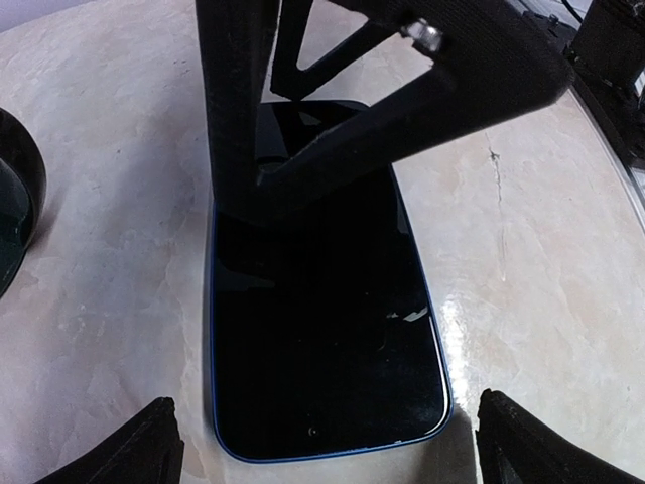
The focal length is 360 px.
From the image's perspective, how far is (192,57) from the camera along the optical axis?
0.628 feet

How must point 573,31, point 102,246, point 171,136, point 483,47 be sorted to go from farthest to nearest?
point 573,31
point 171,136
point 102,246
point 483,47

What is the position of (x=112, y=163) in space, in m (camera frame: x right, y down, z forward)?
(-0.101, -0.038, 0.147)

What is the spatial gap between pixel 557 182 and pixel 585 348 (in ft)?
0.283

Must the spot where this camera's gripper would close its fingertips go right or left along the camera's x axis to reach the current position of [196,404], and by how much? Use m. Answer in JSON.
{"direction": "left", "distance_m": 0.042}

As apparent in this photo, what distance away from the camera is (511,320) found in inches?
4.65

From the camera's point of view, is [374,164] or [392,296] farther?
[392,296]

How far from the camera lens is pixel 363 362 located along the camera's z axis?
10.3 cm

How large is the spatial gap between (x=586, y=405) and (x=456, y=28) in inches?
5.42

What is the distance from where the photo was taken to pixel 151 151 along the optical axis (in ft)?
0.495

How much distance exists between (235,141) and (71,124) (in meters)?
0.165

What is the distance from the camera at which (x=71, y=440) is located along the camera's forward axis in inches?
3.46

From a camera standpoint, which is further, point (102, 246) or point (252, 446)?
point (102, 246)

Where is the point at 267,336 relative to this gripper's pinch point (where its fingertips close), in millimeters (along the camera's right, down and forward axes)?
(-18, -22, 11)

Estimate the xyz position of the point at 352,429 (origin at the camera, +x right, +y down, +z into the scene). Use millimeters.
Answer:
(8, 53, 93)

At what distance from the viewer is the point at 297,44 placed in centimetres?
13.8

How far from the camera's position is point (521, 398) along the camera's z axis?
0.340 ft

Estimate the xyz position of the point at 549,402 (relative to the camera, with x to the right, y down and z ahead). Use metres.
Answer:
(0.082, 0.058, 0.102)

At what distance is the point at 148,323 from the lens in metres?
0.112

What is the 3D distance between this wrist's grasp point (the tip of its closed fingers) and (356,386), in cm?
1.3

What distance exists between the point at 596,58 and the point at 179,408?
0.326m

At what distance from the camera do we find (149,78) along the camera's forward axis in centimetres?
18.1

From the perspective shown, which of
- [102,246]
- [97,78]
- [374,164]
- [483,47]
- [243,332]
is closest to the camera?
[483,47]

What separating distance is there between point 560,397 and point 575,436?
0.057 feet

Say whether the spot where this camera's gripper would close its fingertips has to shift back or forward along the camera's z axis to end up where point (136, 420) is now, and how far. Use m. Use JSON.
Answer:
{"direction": "back", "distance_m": 0.018}

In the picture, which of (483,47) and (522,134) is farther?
(522,134)

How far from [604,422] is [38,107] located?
349mm
